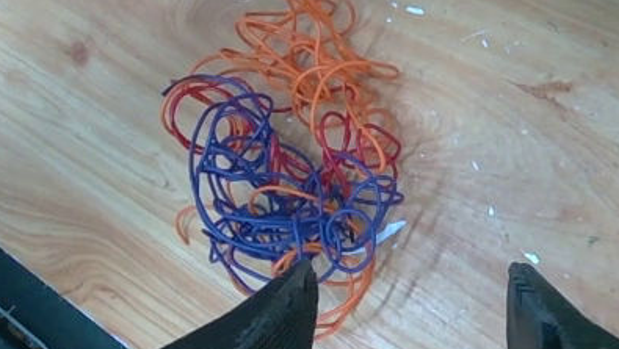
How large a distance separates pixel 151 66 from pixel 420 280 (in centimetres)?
18.9

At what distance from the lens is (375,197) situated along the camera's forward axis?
29.8 cm

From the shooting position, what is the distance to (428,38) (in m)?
0.304

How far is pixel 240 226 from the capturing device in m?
0.310

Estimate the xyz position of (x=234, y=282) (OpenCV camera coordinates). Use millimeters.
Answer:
(-34, 51, 330)

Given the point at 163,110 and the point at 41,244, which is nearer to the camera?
the point at 163,110

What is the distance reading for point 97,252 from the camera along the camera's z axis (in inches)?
14.81

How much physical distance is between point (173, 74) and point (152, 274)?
0.104 m

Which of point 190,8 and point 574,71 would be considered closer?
point 574,71

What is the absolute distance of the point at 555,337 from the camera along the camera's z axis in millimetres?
93

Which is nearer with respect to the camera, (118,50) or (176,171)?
(176,171)

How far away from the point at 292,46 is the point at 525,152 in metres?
0.127

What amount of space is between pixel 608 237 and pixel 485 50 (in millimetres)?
98

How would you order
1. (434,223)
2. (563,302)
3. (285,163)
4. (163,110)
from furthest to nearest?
(163,110) > (285,163) > (434,223) > (563,302)

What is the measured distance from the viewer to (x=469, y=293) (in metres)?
0.276

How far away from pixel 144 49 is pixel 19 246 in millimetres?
129

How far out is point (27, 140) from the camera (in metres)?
0.414

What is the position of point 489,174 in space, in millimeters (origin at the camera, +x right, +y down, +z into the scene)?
(77, 0, 280)

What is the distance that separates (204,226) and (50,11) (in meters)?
0.172

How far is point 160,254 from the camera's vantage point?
35.7cm

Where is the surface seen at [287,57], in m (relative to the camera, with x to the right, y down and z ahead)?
(-0.009, -0.057, 0.336)

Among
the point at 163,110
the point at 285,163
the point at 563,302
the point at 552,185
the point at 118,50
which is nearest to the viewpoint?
the point at 563,302

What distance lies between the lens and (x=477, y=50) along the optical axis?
292 mm
